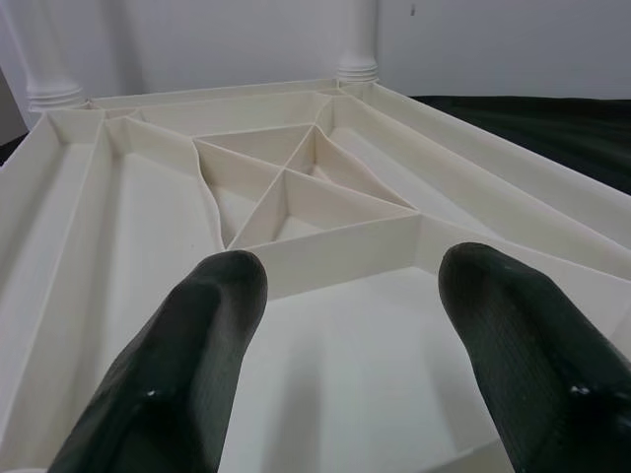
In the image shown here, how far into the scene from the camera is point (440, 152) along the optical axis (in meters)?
0.317

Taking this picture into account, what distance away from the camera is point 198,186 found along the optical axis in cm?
28.8

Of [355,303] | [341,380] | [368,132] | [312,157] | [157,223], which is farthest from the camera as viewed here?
[368,132]

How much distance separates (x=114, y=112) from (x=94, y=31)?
0.147 meters

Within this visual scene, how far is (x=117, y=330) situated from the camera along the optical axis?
18.1 cm

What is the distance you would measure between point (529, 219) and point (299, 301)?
0.157 m

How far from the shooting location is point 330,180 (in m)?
0.322

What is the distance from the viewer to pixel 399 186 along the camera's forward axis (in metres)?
0.312

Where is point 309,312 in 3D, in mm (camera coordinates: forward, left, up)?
(201, 5, -38)

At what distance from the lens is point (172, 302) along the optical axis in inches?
2.76

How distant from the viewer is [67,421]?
13.6cm

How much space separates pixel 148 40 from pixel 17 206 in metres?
0.307

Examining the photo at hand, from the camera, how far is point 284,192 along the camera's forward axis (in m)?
0.260

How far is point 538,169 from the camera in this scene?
279mm

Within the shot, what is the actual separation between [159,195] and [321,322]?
6.88 inches

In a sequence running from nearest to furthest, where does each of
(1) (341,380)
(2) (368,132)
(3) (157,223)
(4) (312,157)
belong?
(1) (341,380) → (3) (157,223) → (4) (312,157) → (2) (368,132)

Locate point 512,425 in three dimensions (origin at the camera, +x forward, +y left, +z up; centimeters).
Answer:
(7.1, -3.5, -3.4)

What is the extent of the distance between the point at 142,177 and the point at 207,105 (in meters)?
0.130

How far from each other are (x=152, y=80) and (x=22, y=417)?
47.4 centimetres

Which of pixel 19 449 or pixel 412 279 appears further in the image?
pixel 412 279

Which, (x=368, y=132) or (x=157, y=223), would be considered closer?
(x=157, y=223)

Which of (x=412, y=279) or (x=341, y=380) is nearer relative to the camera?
(x=341, y=380)

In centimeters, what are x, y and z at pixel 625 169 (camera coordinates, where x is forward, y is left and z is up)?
(31.9, -25.0, 5.7)
